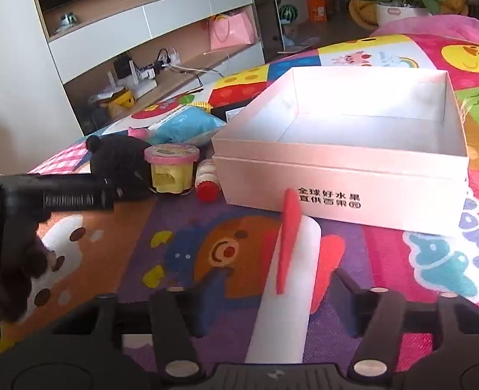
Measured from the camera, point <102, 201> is 21.1 centimetres away.
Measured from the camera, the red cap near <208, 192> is 29.4 centimetres away.
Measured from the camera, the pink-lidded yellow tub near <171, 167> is 29.6 centimetres away.
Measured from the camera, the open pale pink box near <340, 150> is 20.2 centimetres away.
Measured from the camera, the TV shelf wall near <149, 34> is 144.0 centimetres away.
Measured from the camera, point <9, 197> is 17.0 centimetres away.
